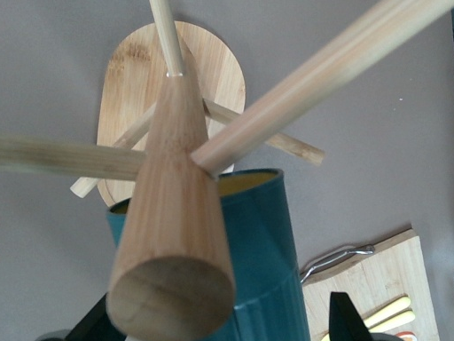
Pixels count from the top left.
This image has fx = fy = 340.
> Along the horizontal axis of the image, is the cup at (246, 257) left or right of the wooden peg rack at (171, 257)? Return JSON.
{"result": "right"}
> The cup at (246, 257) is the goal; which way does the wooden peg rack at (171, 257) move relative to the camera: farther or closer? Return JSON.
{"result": "farther"}
